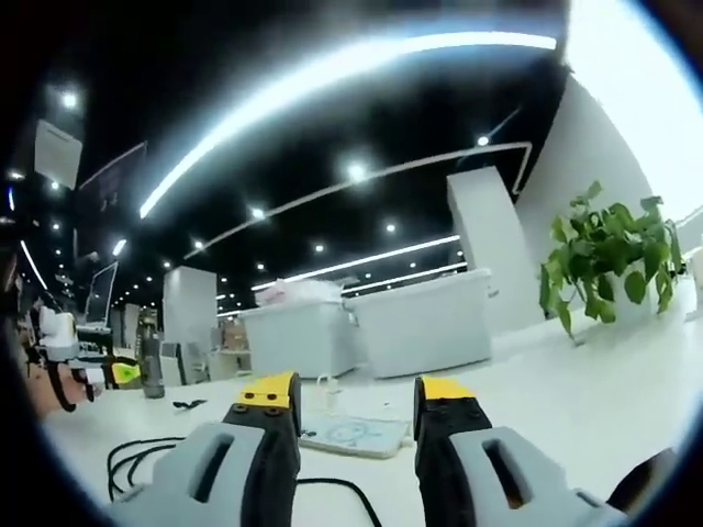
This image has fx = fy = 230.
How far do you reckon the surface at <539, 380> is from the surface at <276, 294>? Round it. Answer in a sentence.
Between the surface at <539, 380> and the surface at <276, 294>, the distance is 82 cm.

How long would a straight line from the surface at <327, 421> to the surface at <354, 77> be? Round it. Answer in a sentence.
The 3D distance between the surface at <327, 421> and the surface at <354, 77> comes to 241 cm.

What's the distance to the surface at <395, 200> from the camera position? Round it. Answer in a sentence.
In camera coordinates, the surface at <395, 200> has a depth of 376 cm.

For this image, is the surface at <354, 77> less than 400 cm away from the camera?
Yes.

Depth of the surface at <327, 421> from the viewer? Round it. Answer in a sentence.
By my estimate, the surface at <327, 421> is 30 cm from the camera.

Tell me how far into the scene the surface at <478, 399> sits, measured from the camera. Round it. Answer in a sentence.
Looking through the camera, the surface at <478, 399> is about 29 cm away.

